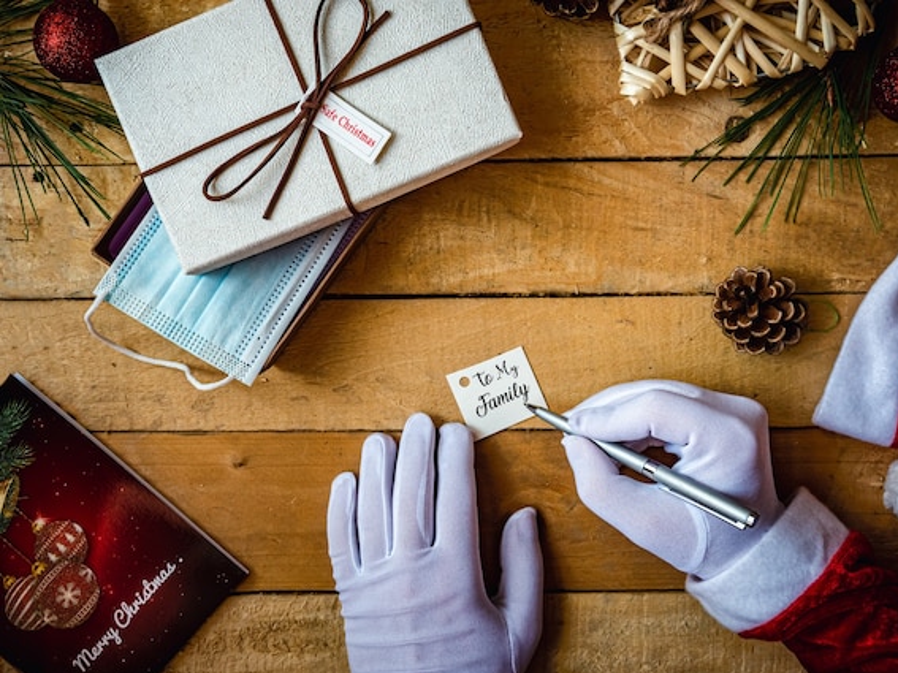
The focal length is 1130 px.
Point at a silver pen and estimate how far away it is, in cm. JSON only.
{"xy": [664, 477], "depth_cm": 61.7}
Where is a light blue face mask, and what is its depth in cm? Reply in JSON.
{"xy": [214, 300], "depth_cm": 62.0}
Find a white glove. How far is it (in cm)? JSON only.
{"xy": [429, 577], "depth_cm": 65.3}
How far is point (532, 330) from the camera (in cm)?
66.1
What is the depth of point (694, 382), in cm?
66.1
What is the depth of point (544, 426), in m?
0.665
